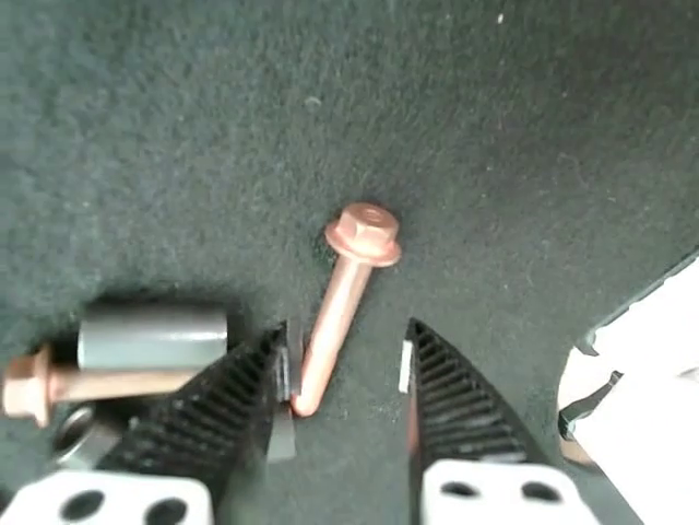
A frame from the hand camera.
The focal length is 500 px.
Estimate how far from the lens the point at <389, 69> is. Answer in millimetres. A rough figure will do. Write numbers in words. One hundred seventeen millimetres.
Estimate how far from the lens the point at <424, 158> is. Answer in millimetres. A rough figure will do. Write numbers in words. One hundred thirty-two millimetres.
Estimate how far from the lens the point at <98, 109> is. Answer in millimetres. A rough figure will do. Write numbers in words. One hundred four millimetres.
Estimate how far from the lens the point at <560, 67> is. Answer in millimetres. A rough figure will do. Write numbers in words. One hundred twenty-nine millimetres.
Estimate how far from the lens the point at <601, 335> is. Answer in millimetres. A rough figure will do. Write numbers in words. One hundred ninety-five millimetres.
Estimate how far from the lens the point at <490, 286> is. Answer in millimetres. A rough figure will do. Write numbers in words. One hundred sixty-five millimetres.
